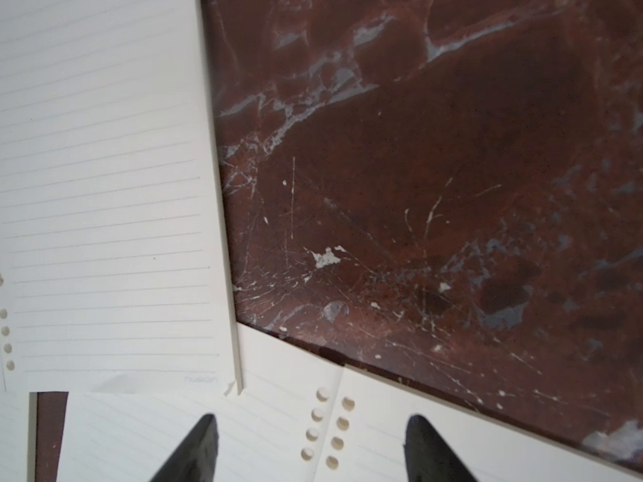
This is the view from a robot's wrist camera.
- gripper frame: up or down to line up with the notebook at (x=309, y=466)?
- down
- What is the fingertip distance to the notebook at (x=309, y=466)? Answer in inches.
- 2.9 in
